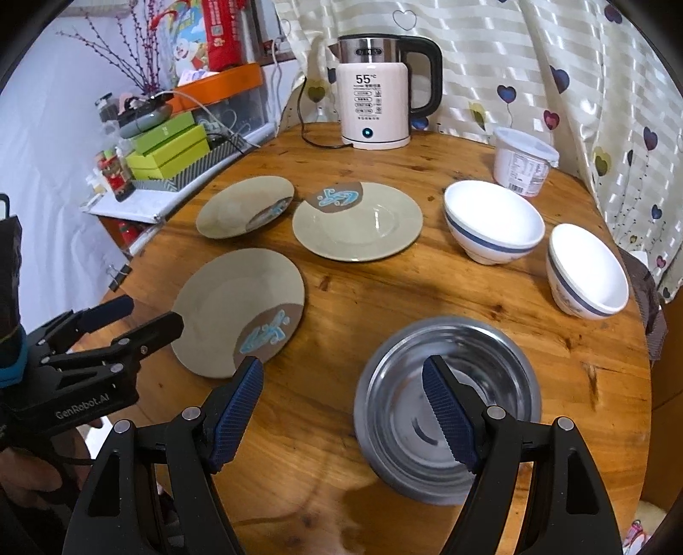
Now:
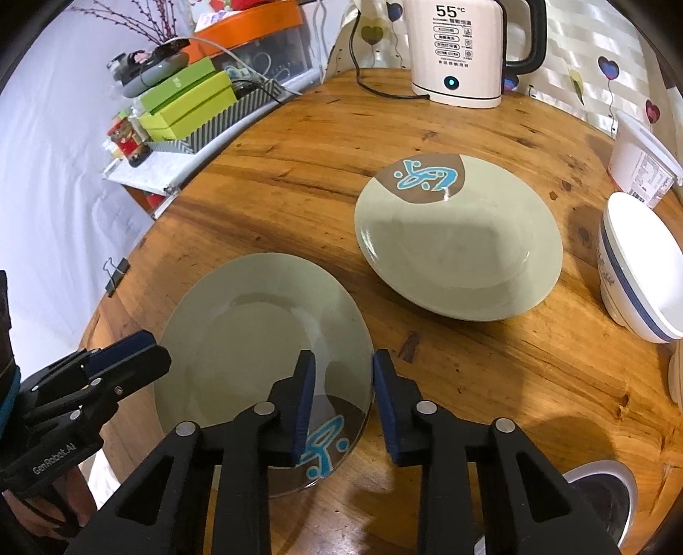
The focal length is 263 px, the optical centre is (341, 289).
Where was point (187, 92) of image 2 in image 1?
[174, 139]
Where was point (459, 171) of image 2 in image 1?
[359, 192]
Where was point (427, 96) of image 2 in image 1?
[351, 145]
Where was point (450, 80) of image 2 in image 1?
[367, 131]
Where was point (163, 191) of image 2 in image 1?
[153, 219]
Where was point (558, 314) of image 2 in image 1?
[425, 260]
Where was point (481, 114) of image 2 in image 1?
[389, 153]
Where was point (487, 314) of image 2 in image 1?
[366, 257]
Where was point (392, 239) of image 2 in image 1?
[314, 231]
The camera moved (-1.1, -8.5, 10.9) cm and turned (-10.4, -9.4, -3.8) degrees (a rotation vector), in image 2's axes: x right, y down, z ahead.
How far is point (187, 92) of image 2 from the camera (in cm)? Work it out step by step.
In image 1: (174, 139)
Lens distortion: too large to triangulate
Estimated depth ≈ 29.8 cm
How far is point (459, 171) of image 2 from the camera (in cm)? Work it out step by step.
In image 1: (359, 192)
Lens distortion: too large to triangulate
Estimated depth ≈ 18.3 cm
